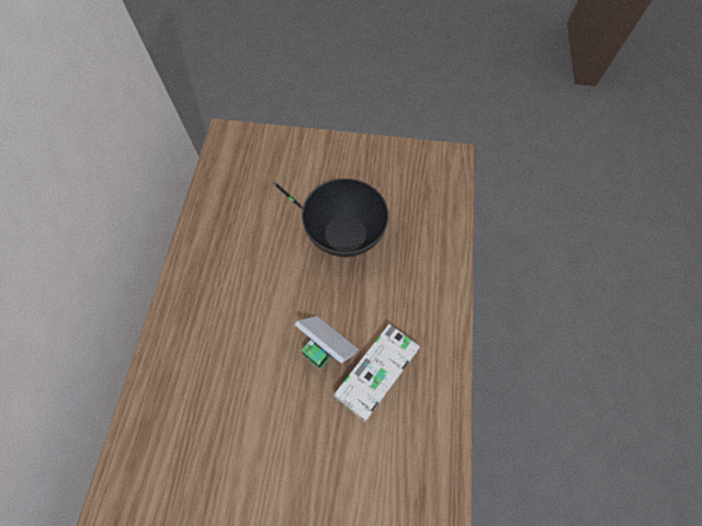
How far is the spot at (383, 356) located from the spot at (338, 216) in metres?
0.37 m
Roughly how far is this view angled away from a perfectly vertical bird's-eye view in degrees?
25 deg
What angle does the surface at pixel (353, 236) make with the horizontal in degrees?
0 deg
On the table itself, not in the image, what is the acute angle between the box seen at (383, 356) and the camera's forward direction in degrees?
38 deg
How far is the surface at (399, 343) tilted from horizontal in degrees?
0 deg
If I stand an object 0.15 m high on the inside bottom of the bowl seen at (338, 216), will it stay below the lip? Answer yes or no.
no
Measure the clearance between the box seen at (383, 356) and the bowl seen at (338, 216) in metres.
0.16 m
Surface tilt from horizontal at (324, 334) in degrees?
60 deg
